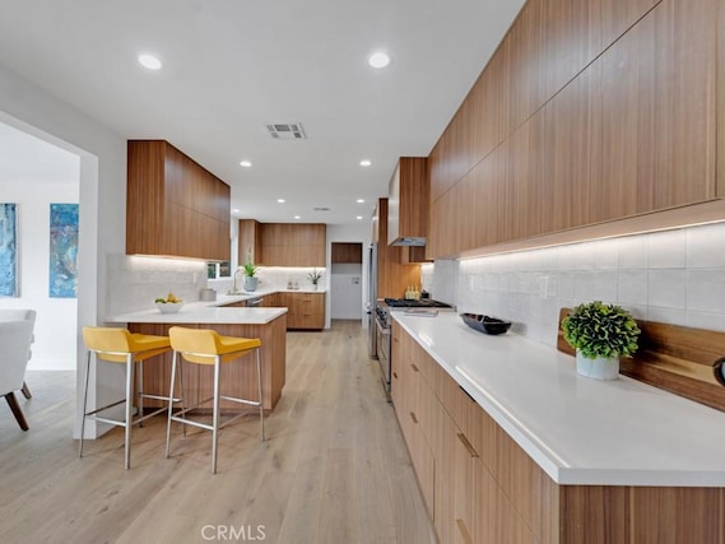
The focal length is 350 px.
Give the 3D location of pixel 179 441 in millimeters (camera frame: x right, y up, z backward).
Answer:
(-1434, -1319, -2646)

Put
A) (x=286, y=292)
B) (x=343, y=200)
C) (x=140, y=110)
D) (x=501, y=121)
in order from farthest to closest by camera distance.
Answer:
(x=286, y=292), (x=343, y=200), (x=140, y=110), (x=501, y=121)

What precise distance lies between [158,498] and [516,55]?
296cm

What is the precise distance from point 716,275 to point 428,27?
58.6 inches

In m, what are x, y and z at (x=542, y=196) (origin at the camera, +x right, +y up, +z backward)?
(0.68, 0.29, -1.36)

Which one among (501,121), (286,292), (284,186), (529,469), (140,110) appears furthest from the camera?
(286,292)

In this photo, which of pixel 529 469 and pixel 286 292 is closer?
pixel 529 469

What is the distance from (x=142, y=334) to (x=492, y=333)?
9.39 ft

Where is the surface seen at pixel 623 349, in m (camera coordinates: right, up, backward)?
(0.87, -0.26, -1.22)

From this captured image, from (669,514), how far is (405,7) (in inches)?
73.5

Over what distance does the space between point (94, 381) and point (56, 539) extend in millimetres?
1325

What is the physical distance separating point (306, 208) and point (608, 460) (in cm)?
603

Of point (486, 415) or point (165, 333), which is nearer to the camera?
point (486, 415)

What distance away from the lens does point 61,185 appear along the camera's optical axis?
4.43m

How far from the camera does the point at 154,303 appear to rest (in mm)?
3427

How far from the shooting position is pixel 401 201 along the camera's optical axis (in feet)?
11.6

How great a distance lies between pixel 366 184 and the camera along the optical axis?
4609 millimetres

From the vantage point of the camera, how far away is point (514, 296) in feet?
7.38

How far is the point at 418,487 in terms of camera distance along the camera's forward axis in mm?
2154

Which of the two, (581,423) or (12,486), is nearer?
(581,423)

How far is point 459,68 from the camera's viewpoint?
6.54 feet

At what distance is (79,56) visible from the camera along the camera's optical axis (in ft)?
6.02

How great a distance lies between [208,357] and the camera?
244 centimetres
